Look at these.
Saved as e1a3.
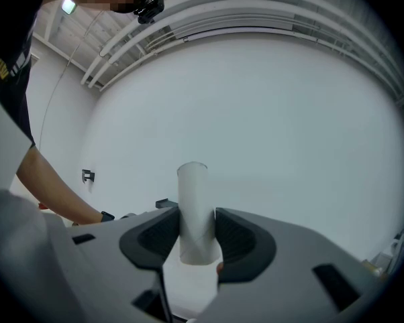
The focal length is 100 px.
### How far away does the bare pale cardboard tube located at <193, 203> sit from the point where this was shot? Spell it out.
ten centimetres

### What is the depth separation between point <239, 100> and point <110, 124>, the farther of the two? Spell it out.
thirty-two centimetres

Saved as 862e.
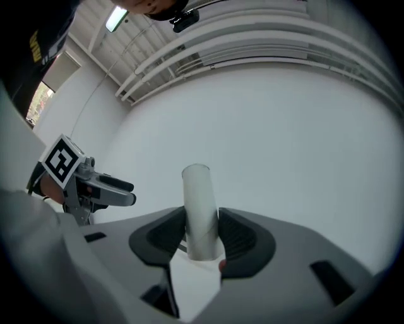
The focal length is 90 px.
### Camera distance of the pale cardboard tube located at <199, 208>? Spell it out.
ten centimetres

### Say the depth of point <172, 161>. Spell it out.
fifty-three centimetres

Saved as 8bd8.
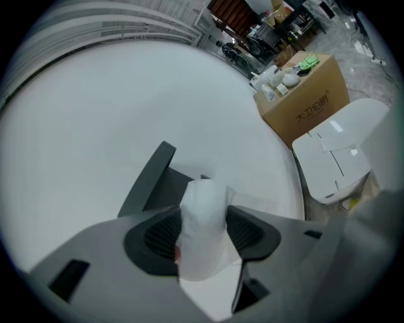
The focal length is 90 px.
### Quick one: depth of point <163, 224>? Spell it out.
six centimetres

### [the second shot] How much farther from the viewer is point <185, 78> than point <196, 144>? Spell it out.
forty-six centimetres

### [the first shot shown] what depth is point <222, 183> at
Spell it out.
thirty-nine centimetres

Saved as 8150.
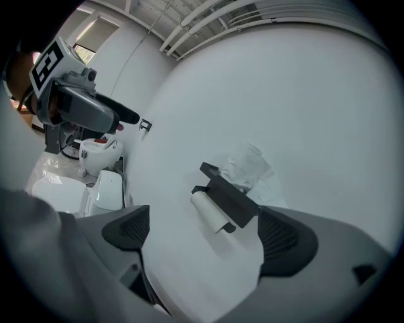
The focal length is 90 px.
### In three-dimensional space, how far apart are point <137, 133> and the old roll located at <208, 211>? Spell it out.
one hundred sixty-two centimetres

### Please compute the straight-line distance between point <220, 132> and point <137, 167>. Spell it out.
ninety-one centimetres

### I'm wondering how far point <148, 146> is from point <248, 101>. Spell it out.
eighty-one centimetres

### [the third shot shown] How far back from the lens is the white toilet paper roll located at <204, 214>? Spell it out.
nine centimetres

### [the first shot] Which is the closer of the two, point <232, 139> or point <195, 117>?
point <232, 139>

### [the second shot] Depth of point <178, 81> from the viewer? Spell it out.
one hundred seven centimetres

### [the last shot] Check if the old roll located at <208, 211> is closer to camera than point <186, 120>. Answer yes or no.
yes

